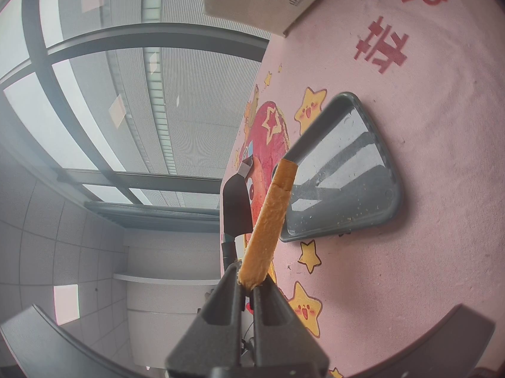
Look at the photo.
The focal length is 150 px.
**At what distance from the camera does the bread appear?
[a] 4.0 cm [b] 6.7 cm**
b

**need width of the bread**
1.3 cm

